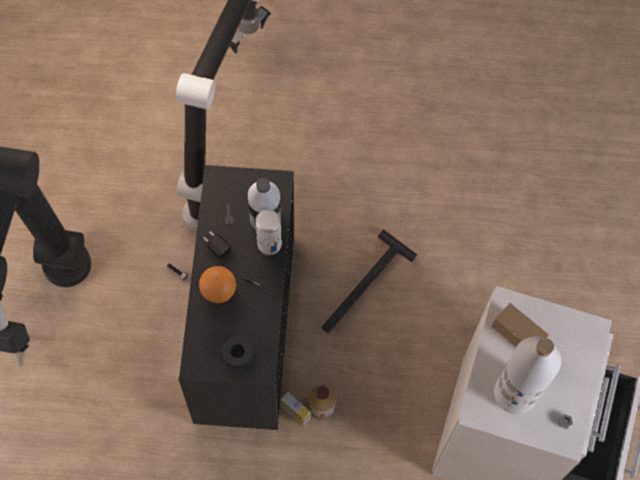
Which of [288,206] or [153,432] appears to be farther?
[153,432]

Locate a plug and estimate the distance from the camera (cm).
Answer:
(218, 245), 256.0 cm

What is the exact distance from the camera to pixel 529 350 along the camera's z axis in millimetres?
2098

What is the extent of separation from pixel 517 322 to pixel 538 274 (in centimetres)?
65.7

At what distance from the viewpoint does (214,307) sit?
253.0cm

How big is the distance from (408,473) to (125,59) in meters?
1.381

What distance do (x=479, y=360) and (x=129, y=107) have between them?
130.9cm

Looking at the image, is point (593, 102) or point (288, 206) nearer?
point (288, 206)

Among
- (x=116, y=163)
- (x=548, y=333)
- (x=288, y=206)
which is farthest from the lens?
(x=116, y=163)

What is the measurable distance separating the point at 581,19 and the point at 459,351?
107.2cm

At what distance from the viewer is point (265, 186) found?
2.454 m

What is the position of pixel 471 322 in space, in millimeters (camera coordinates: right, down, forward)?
(385, 210, 2931)

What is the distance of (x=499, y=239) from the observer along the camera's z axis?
302.4 centimetres

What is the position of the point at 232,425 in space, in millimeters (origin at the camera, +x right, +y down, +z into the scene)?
(-212, 450, 2800)

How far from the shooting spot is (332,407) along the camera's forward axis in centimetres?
276.0

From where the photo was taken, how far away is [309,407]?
2.808 metres

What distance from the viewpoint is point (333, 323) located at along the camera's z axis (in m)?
2.899

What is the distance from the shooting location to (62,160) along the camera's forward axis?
3.092m

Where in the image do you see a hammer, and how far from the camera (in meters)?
(370,276), 2.949 meters
